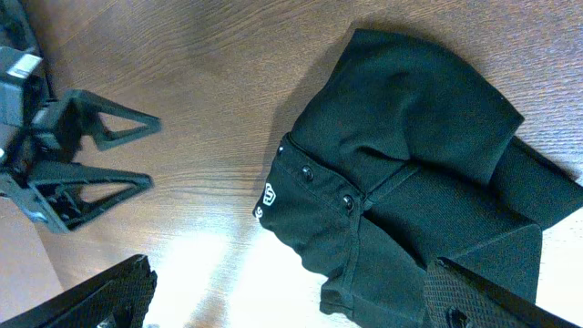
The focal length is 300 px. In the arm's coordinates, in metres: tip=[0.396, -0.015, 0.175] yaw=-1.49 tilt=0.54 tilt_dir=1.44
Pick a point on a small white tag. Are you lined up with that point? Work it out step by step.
Small white tag: at (29, 60)
Where the gripper would land: (389, 160)
Gap right in the image ≈ -0.228 m
Gap up in the image ≈ 0.067 m
Image right, in the arm's axes = (cos(yaw), sin(yaw)) = (cos(-1.49), sin(-1.49)) = (0.081, -0.997)
Image up, in the arm's axes = (-sin(yaw), cos(yaw)) = (0.997, 0.081)
Move = gap right * image right + gap up * image up = -0.228 * (0.081, -0.997) + 0.067 * (0.997, 0.081) = (0.048, 0.233) m
Goal = tip + move = (0.396, -0.015) + (0.048, 0.233) = (0.444, 0.218) m
Distance to move = sqrt(0.048^2 + 0.233^2) = 0.238 m
Lined up (within 0.02 m)? 0.238 >= 0.02, so no
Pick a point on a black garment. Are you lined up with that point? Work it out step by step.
Black garment: at (407, 183)
Where the gripper would land: (389, 160)
Gap right in the image ≈ 0.014 m
Gap up in the image ≈ -0.013 m
Image right, in the arm's axes = (cos(yaw), sin(yaw)) = (cos(-1.49), sin(-1.49)) = (0.081, -0.997)
Image up, in the arm's axes = (-sin(yaw), cos(yaw)) = (0.997, 0.081)
Move = gap right * image right + gap up * image up = 0.014 * (0.081, -0.997) + (-0.013) * (0.997, 0.081) = (-0.012, -0.015) m
Goal = tip + move = (0.396, -0.015) + (-0.012, -0.015) = (0.384, -0.030) m
Distance to move = sqrt((-0.012)^2 + (-0.015)^2) = 0.019 m
Lined up (within 0.02 m)? 0.019 < 0.02, so yes
